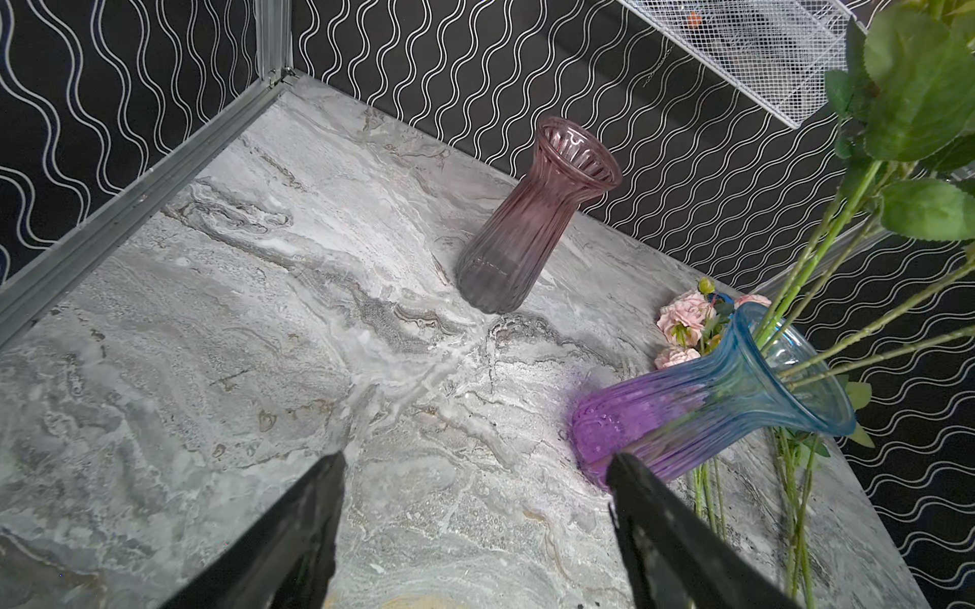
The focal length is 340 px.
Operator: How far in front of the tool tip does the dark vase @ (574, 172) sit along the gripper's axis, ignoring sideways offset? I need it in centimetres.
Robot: Around 24.3 cm to go.
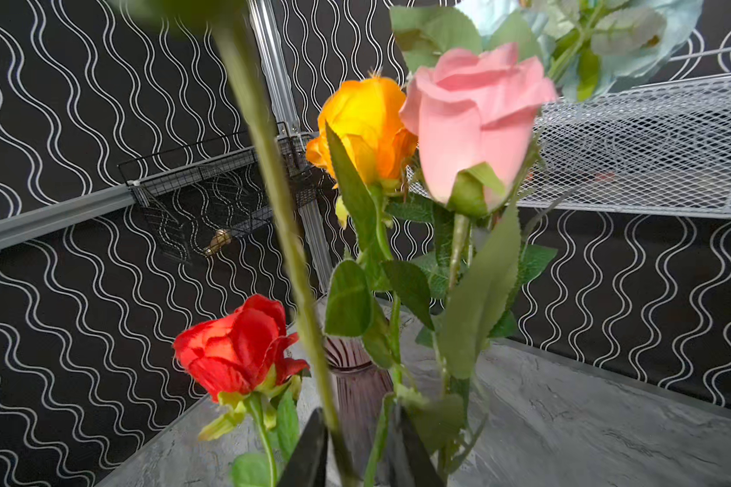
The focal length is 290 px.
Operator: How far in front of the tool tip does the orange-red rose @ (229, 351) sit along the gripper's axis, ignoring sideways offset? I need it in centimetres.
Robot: Around 5.9 cm to go.
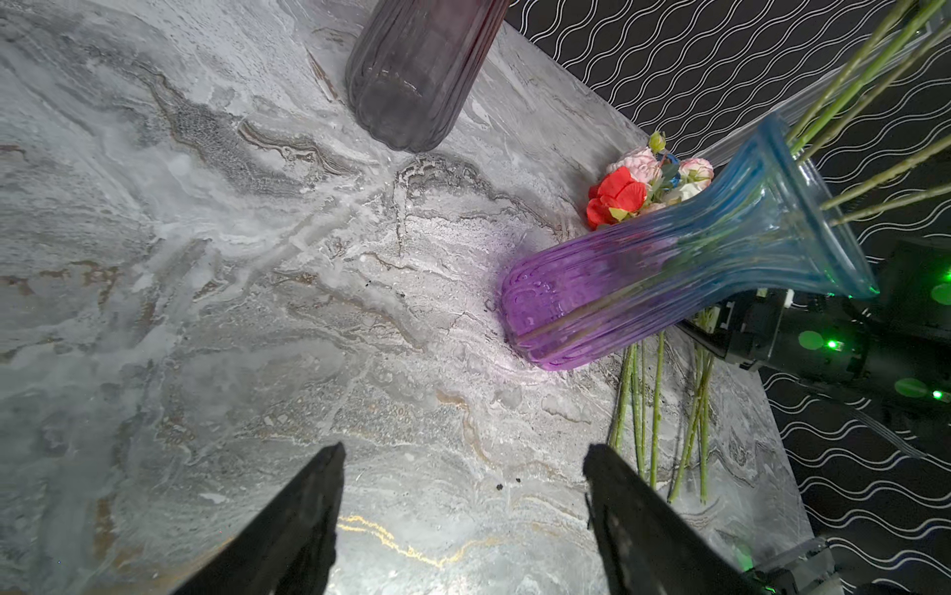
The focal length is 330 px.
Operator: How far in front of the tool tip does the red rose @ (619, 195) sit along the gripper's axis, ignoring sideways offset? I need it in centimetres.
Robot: Around 36.2 cm to go.
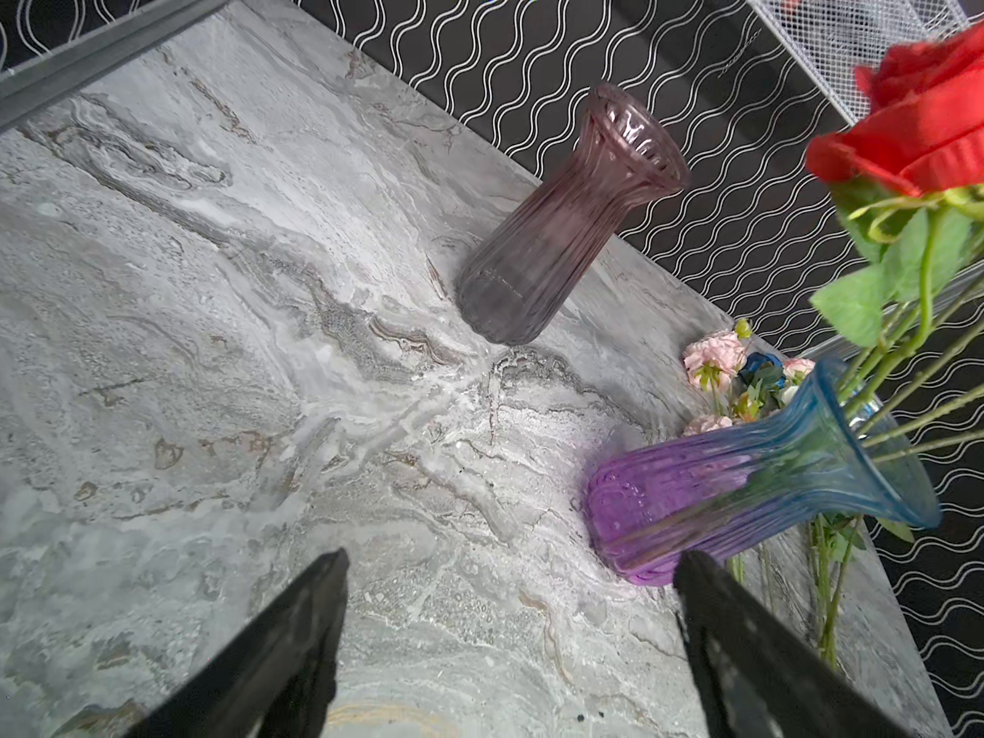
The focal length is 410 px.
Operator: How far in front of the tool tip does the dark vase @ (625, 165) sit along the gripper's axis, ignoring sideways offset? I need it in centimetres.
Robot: Around 23.2 cm to go.
